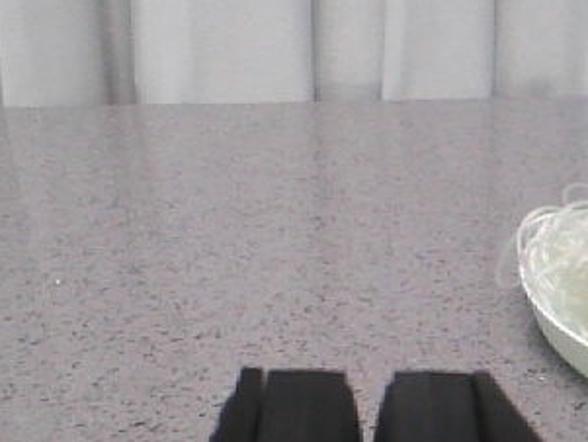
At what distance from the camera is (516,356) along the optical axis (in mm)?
330

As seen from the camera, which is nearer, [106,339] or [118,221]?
[106,339]

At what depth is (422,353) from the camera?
1.108 feet

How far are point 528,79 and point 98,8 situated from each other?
32.7 centimetres

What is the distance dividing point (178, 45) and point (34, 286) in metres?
0.339

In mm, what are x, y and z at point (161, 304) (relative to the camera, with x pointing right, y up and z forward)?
(-53, -33, 390)

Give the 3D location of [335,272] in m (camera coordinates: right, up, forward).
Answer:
(0.018, -0.022, 0.409)

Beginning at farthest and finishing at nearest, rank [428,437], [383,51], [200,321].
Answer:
[383,51] → [200,321] → [428,437]

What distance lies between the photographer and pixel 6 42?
28.16 inches

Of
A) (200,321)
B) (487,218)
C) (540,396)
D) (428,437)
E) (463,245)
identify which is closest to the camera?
(428,437)

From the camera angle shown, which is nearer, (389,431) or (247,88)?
(389,431)

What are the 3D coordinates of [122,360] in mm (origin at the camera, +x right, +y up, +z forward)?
(-61, -50, 347)

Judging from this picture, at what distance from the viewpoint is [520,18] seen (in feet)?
2.323

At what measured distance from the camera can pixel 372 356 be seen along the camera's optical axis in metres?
0.337

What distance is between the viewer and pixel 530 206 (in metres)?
0.475

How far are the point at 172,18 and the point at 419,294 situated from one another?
394mm

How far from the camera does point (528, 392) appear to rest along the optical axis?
0.308 meters

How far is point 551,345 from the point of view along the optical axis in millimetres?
324

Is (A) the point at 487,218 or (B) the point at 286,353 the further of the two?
(A) the point at 487,218

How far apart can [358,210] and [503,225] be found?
74mm

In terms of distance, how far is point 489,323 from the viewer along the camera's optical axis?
1.167 ft

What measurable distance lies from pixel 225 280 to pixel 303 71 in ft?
1.106

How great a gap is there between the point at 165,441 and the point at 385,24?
465mm
